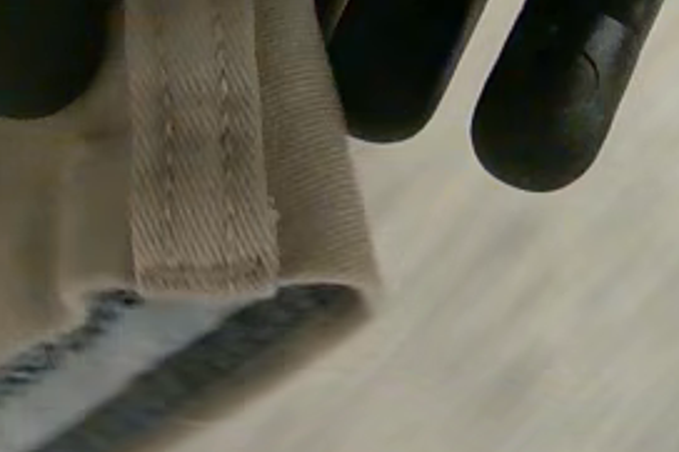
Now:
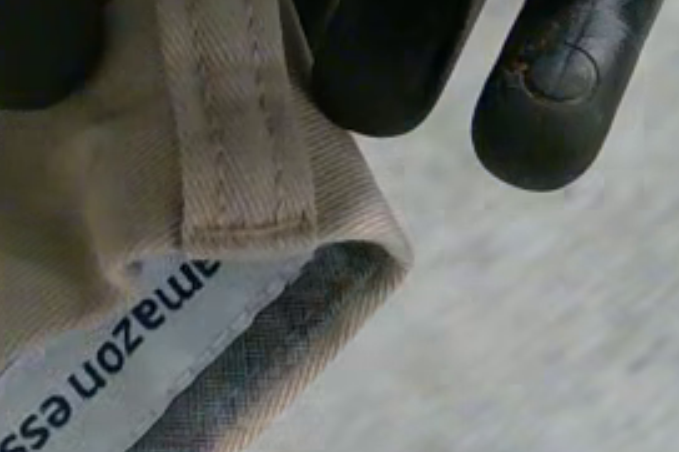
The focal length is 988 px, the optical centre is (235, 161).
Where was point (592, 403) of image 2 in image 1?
out of view
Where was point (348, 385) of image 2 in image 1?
out of view
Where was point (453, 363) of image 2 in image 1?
out of view
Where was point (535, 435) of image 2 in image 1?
out of view
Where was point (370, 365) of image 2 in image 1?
out of view
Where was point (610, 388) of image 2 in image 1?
out of view
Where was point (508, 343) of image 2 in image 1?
out of view
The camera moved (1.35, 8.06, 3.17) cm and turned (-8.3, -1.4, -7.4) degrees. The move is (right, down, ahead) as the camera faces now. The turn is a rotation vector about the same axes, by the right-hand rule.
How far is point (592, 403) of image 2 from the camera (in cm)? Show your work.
In image 1: out of view, so can't triangulate
Estimated depth ≈ 50.5 cm
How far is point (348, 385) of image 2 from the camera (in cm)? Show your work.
In image 1: out of view, so can't triangulate
Estimated depth ≈ 52.6 cm
